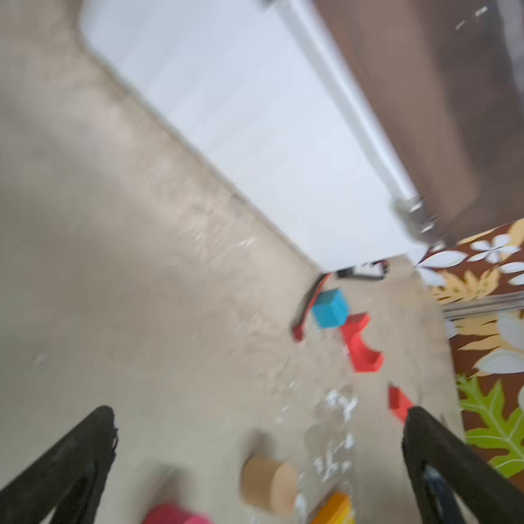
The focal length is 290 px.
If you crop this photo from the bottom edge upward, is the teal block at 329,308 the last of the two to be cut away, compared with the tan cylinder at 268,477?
yes
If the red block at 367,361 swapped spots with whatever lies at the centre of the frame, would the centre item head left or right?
right
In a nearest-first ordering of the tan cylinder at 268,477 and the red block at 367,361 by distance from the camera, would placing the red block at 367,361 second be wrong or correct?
correct
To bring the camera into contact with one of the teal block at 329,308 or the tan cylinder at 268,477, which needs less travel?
the tan cylinder
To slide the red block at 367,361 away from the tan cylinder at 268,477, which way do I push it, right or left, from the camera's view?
right
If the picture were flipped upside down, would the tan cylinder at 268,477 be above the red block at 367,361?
yes
